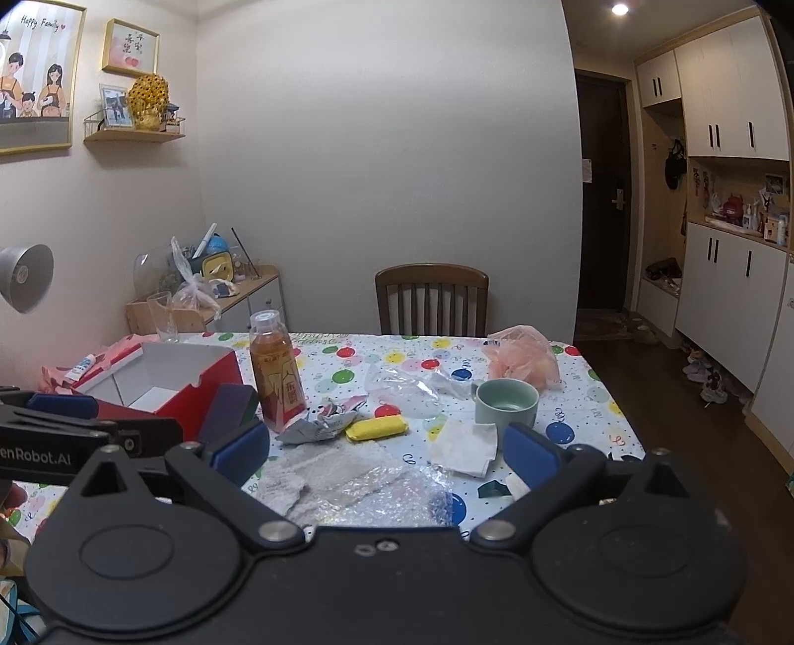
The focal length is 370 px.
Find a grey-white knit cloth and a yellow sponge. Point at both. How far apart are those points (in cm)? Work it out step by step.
Grey-white knit cloth: pixel (318, 469), depth ~ 45.1 cm
Yellow sponge: pixel (376, 428), depth ~ 51.2 cm
Gap across the image ~ 8.5 cm
Depth gap = 51.2 - 45.1 = 6.1 cm
Straight-line distance = sqrt(gap across the image**2 + depth gap**2) = sqrt(8.5**2 + 6.1**2) = 10.5 cm
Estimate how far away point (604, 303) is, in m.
2.83
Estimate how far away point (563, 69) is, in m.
1.04
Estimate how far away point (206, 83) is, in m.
1.21
